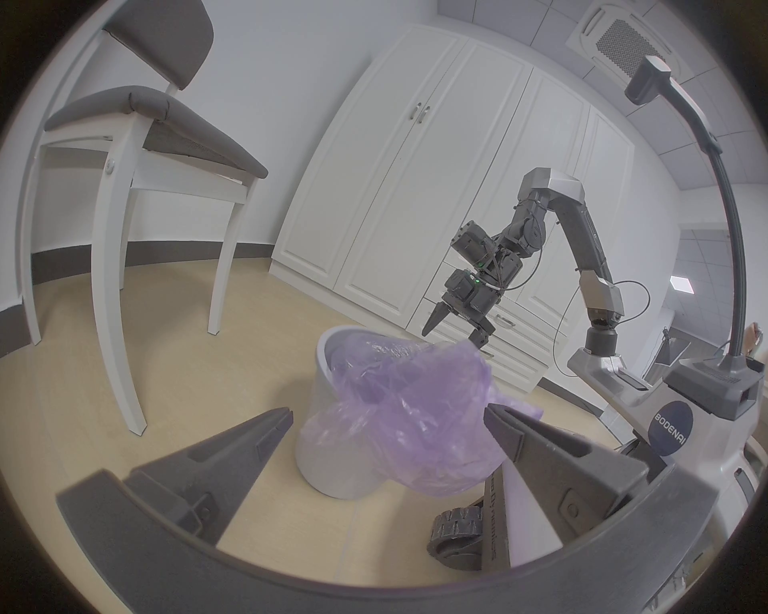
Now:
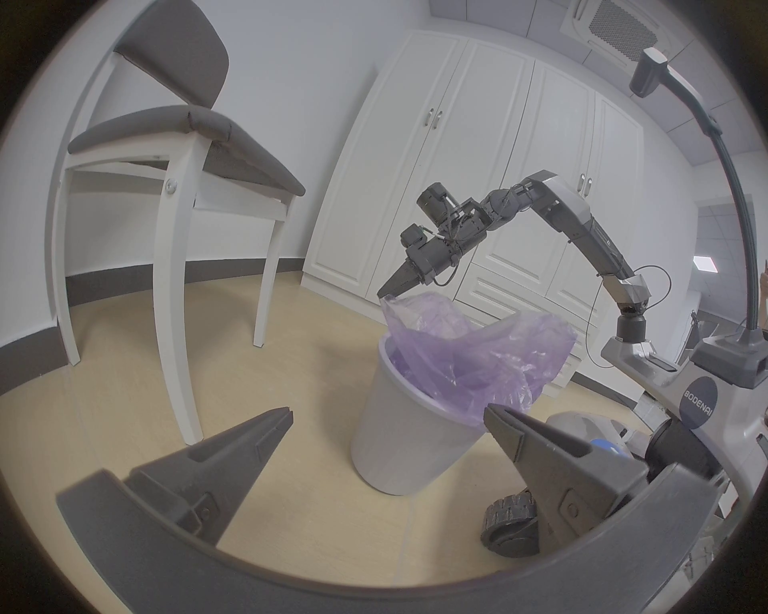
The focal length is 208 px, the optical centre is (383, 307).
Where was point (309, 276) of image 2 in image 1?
[278, 263]
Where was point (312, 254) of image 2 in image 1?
[282, 241]
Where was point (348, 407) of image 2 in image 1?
[299, 403]
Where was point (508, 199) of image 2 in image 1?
moved
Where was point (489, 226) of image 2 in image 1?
moved
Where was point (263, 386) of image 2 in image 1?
[212, 376]
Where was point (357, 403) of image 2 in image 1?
[309, 400]
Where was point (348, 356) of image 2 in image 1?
[307, 350]
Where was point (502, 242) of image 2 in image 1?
hidden
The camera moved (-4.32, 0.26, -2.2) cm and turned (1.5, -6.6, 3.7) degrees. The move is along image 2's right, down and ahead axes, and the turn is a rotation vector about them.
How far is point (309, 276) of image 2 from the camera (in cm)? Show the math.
In image 1: (278, 263)
Lens distortion: small
With the camera's turn undone = (278, 263) rotated by (-1.5, 6.6, -3.7) degrees = (305, 276)
Disparity in x = 305 − 309 = -4 px, too small to triangulate
Estimated depth ≈ 111.0 cm
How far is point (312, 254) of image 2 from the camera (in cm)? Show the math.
In image 1: (282, 241)
Lens distortion: too large to triangulate
Estimated depth ≈ 106.7 cm
